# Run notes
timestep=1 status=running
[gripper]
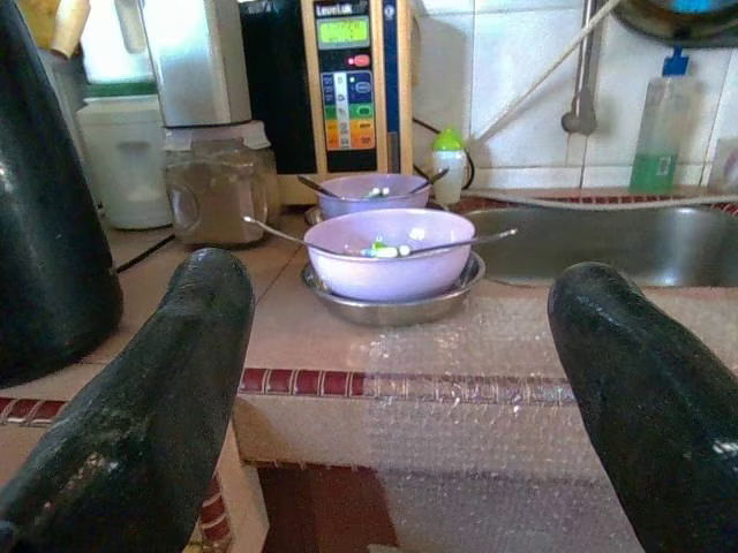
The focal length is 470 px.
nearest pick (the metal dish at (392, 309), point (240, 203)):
metal dish at (392, 309)
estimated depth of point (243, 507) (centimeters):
36
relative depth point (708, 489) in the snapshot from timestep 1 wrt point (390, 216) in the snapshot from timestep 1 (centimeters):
-41
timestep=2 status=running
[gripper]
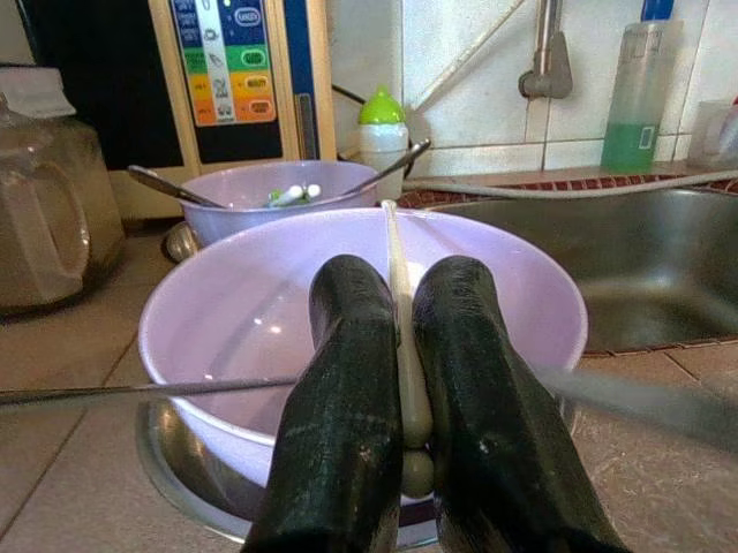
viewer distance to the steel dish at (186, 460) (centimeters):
17
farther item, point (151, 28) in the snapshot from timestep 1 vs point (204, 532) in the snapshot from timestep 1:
point (151, 28) in the snapshot from timestep 1
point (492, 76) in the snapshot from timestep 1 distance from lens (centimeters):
73
